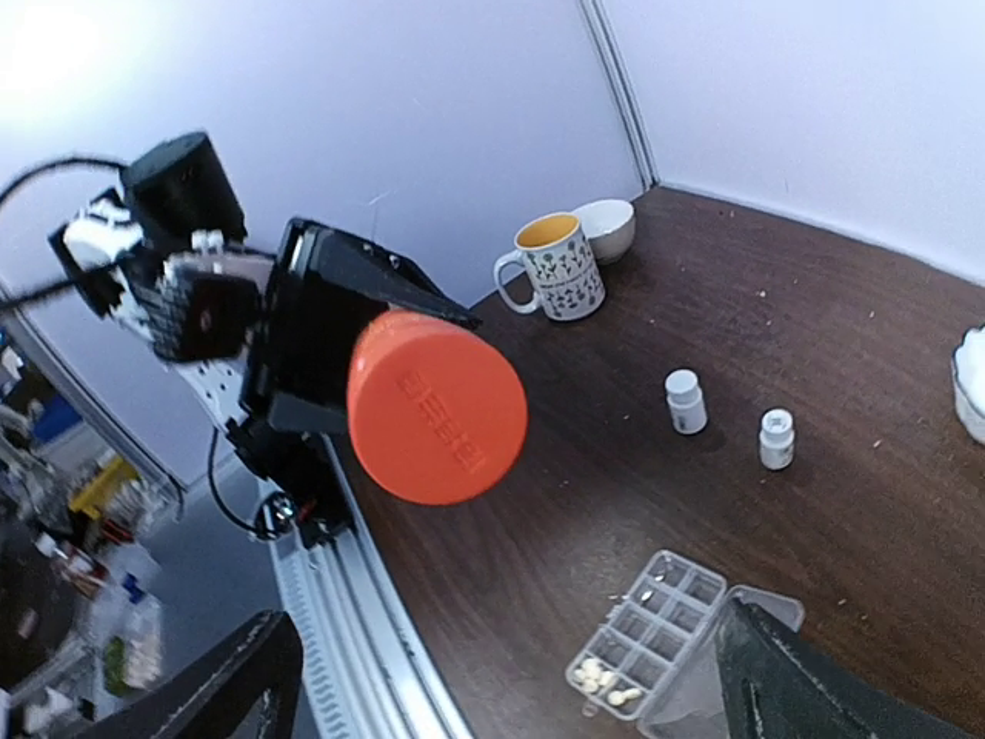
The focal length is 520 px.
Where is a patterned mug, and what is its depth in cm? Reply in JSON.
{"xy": [551, 250], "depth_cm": 60.7}
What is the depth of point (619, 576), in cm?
39.8
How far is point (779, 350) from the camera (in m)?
0.500
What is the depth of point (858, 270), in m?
0.531
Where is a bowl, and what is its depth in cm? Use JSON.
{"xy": [607, 222], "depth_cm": 75.7}
